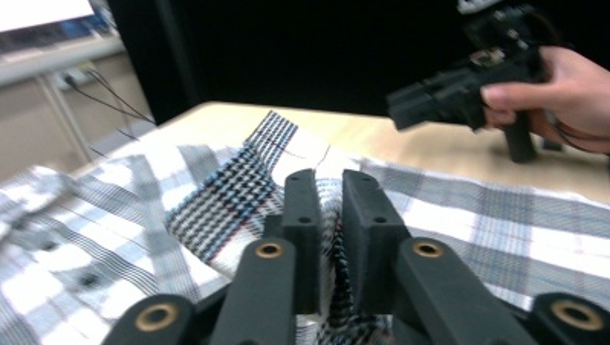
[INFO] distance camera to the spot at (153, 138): 541 mm
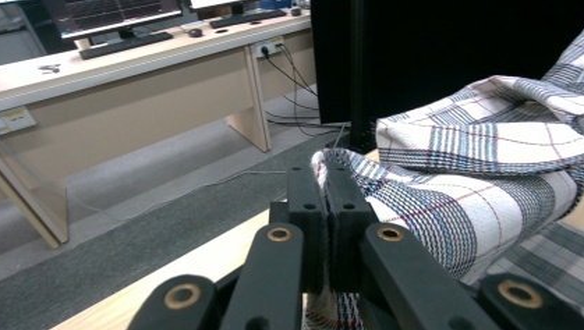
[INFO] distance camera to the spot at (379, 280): 64 mm
